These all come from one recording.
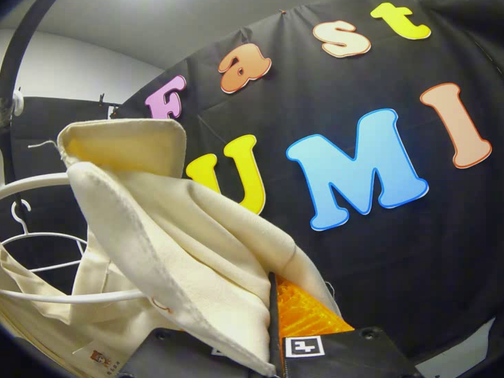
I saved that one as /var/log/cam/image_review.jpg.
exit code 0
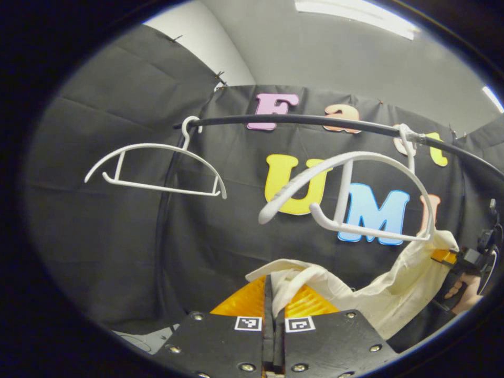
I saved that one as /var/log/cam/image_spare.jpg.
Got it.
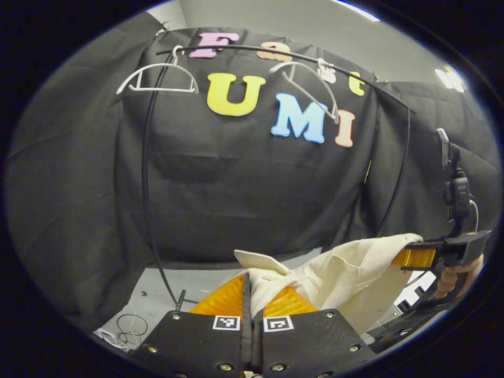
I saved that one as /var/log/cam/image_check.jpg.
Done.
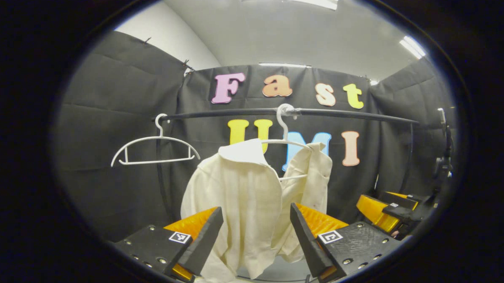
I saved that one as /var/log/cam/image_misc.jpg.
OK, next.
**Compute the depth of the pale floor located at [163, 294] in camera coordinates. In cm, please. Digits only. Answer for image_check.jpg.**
86.0

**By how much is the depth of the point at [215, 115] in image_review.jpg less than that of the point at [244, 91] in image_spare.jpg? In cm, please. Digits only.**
24.7

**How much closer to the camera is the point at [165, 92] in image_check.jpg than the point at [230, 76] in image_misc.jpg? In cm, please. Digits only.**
27.8

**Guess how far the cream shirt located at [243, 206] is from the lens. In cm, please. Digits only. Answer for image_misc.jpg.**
25.4

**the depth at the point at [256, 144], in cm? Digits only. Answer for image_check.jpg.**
98.5

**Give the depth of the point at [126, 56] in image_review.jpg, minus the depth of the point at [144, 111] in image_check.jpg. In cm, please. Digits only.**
76.7

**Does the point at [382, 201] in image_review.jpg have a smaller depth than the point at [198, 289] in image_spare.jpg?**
Yes.

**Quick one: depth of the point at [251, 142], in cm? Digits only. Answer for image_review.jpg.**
72.2

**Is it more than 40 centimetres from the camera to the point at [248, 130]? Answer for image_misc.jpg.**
Yes.

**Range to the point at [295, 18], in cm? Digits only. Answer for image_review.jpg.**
65.4

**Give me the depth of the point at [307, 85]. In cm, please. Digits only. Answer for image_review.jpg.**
64.1

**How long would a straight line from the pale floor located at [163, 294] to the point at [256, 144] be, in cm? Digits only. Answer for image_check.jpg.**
135.7

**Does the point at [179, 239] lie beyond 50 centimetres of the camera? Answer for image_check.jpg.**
Yes.

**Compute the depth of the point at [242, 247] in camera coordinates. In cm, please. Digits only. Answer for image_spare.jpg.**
82.6

